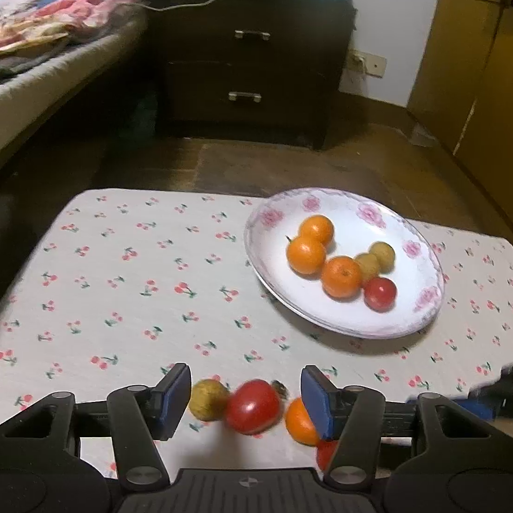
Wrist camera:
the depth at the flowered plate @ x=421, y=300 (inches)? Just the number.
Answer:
11.0
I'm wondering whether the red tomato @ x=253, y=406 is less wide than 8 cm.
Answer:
Yes
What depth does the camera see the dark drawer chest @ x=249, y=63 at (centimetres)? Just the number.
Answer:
82.1
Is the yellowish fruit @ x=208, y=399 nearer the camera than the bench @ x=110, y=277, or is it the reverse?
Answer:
yellowish fruit
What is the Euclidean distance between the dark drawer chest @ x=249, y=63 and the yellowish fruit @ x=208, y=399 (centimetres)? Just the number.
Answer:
94.3
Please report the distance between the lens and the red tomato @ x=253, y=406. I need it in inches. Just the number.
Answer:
7.9
